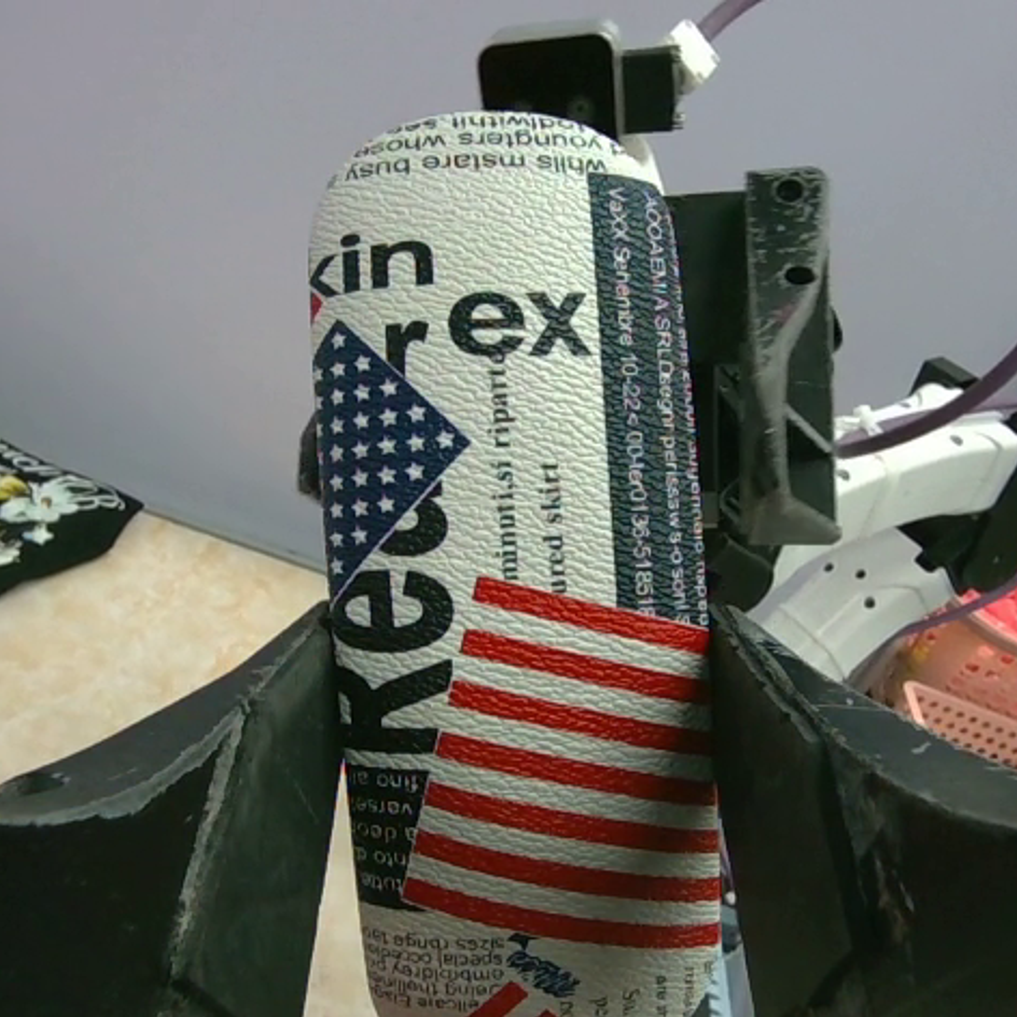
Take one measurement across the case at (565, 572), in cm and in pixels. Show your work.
True size ≈ 5.8 cm
Edge pixels: (331, 590), (703, 563)
Size in the image = √((703 - 331)² + (590 - 563)²) = 373 px
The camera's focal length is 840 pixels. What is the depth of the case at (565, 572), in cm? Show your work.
Depth = focal length · true size / size in the image = 840 · 5.8 / 373 = 13.1 cm
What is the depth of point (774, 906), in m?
0.104
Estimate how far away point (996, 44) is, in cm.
58.8
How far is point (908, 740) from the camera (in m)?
0.087
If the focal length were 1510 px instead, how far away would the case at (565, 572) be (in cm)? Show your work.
Depth = focal length · true size / size in the image = 1510 · 5.8 / 373 = 23.5 cm
